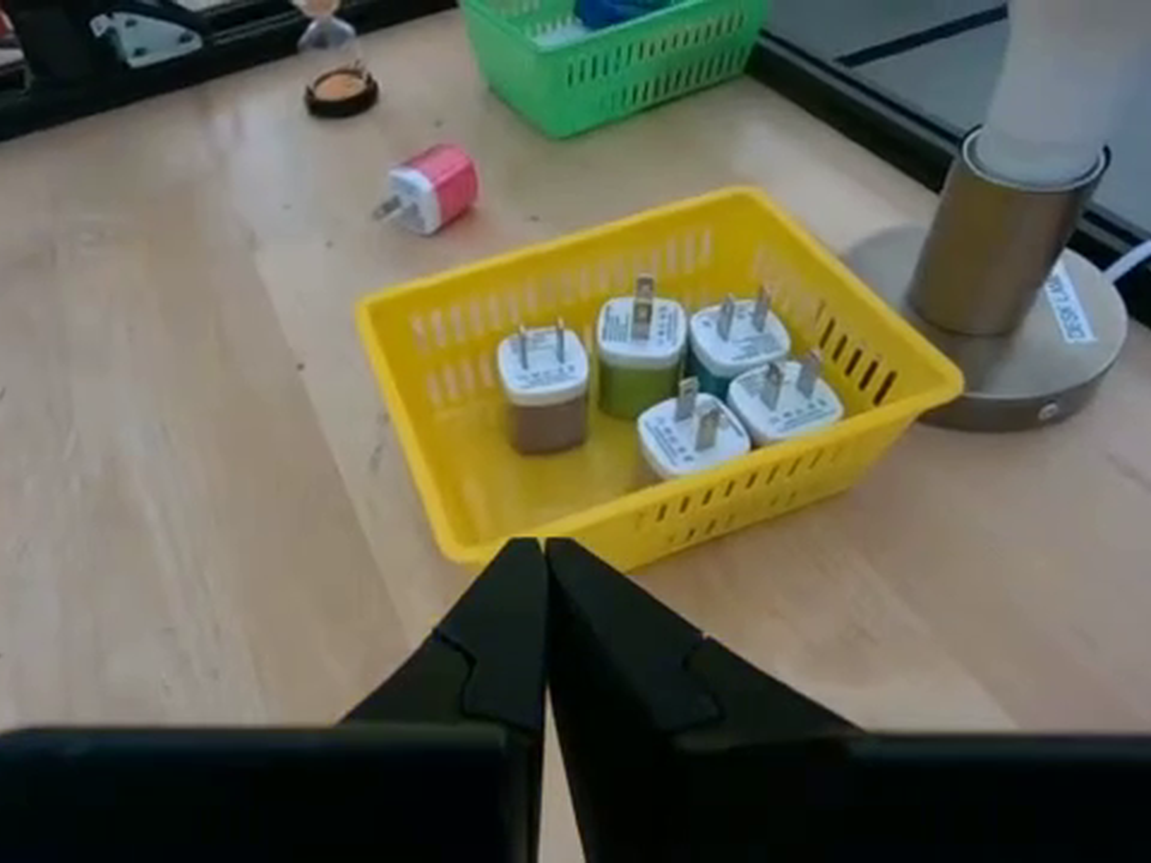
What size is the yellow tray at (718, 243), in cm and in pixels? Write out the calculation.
Actual size ≈ 15.1 cm
Edge pixels: (408, 463), (884, 304)
Apparent size = √((884 − 408)² + (463 − 304)²) = 502 px
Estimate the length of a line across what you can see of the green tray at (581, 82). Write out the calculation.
Actual size ≈ 14.5 cm
Edge pixels: (483, 68), (742, 68)
Apparent size = 742 − 483 = 259 px
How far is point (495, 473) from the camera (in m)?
0.28
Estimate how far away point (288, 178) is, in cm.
42.7
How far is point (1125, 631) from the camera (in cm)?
22.0
